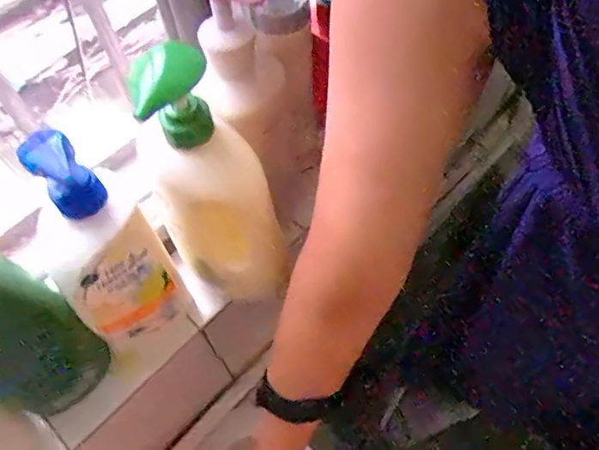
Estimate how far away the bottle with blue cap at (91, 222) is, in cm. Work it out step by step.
Edges: (29, 135), (148, 332)
True size ≈ 18.1 cm
Size in the image = √((148 - 29)² + (332 - 135)²) = 230 px
Focal length ≈ 510 px
Distance from the camera = focal length × true size / size in the image = 510 × 18.1 / 230 = 40.1 cm
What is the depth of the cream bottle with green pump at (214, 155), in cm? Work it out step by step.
Edges: (156, 44), (256, 299)
True size ≈ 21.1 cm
Size in the image = √((256 - 156)² + (299 - 44)²) = 274 px
Distance from the camera = focal length × true size / size in the image = 510 × 21.1 / 274 = 39.3 cm
